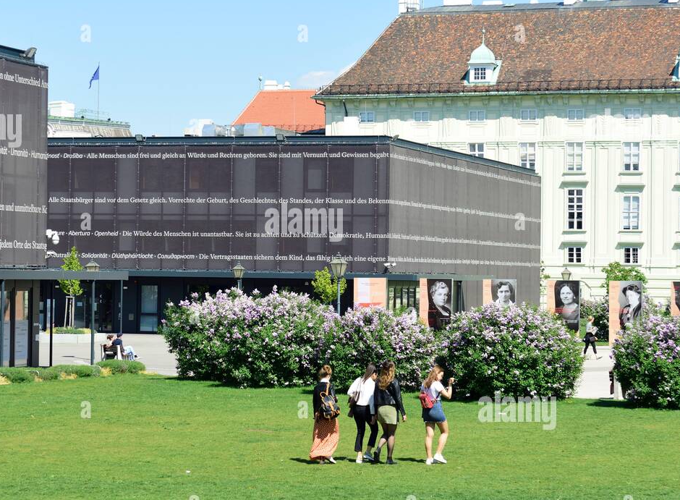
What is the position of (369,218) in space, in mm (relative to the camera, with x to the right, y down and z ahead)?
(1565, -1702, 74512)

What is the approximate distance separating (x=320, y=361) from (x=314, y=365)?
0.76 m

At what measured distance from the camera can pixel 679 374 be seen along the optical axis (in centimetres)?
3601

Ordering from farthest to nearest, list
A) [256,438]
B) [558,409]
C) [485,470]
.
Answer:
[558,409] → [256,438] → [485,470]

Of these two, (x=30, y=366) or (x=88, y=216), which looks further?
(x=88, y=216)

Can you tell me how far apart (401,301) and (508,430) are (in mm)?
47231

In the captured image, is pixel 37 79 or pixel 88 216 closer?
pixel 37 79

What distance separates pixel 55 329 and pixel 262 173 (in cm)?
1438

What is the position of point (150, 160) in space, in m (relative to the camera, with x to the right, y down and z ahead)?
(-10.52, -4.95, 77.15)

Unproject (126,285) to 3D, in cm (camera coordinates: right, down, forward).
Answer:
(-1211, 201, 7883)

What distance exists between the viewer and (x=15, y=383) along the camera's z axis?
132ft

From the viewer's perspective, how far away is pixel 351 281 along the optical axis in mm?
74221

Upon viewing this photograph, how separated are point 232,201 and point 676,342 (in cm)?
4287

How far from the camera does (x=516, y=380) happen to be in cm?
3699

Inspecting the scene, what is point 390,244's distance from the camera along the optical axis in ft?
244

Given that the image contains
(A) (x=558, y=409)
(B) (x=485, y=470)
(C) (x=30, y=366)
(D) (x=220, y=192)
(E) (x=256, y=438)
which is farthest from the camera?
(D) (x=220, y=192)

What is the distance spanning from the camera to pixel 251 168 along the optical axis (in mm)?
75795

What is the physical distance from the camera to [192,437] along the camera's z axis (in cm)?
2784

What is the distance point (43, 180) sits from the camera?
4624 cm

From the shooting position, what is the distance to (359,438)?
2424 cm

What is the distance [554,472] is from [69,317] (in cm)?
5774

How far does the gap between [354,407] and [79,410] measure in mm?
11251

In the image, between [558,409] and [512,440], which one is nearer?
[512,440]
